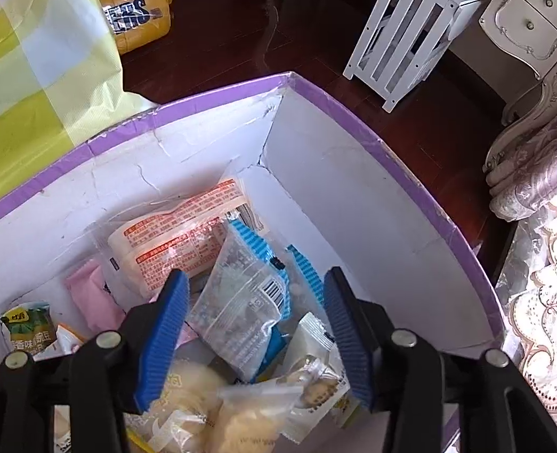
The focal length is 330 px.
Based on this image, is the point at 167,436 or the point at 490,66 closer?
the point at 167,436

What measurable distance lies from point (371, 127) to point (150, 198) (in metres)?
0.931

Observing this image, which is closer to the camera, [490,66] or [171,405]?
[171,405]

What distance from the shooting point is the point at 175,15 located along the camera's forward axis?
1039 millimetres

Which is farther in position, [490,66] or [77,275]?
[490,66]

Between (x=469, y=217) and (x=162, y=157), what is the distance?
1.054 meters

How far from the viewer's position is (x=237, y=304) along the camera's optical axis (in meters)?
0.190

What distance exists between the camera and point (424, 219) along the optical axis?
0.205m

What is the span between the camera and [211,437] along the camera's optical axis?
181 millimetres

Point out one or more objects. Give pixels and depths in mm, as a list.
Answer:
- purple-rimmed box [392, 158]: 201 mm

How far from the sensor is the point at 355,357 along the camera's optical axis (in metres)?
0.083

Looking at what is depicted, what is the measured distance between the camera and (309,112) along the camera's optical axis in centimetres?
22.1

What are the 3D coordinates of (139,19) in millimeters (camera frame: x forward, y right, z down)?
(757, -400, -598)

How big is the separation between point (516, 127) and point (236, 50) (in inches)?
40.40

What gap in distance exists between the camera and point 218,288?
0.639 feet

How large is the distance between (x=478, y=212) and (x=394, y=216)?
98.7 centimetres

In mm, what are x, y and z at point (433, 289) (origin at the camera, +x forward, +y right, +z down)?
(223, 115, 48)

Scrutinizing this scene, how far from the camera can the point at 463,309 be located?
0.662 ft
